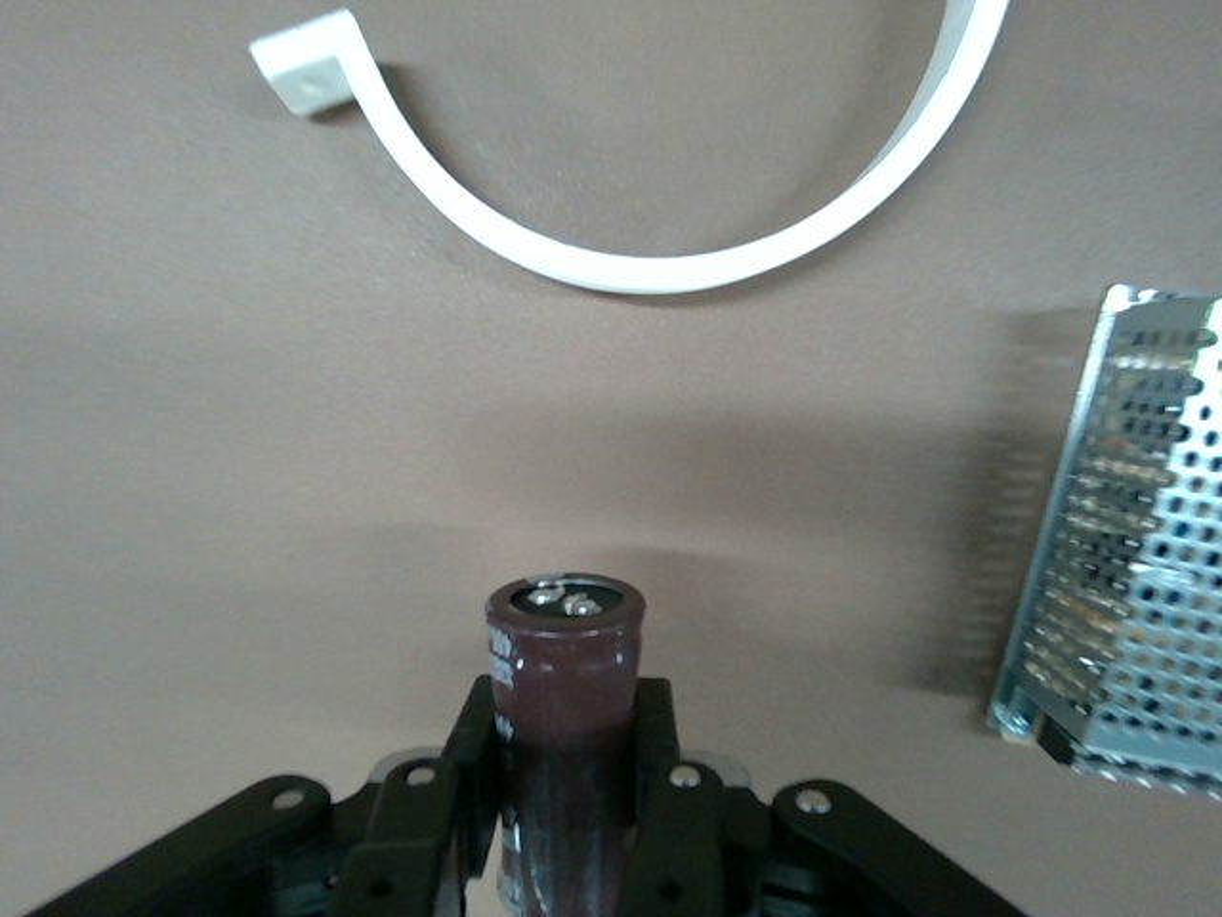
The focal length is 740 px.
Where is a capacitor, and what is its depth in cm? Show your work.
Position in the image: (566, 629)
Opposite edges: (503, 745), (631, 745)
Apparent size = 631 − 503 = 128 px
Actual size ≈ 2.3 cm
Depth = focal length × actual size / apparent size = 740 × 2.3 / 128 = 13.3 cm
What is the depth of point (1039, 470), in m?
0.205
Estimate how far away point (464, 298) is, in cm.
20.2
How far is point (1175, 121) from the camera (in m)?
0.190
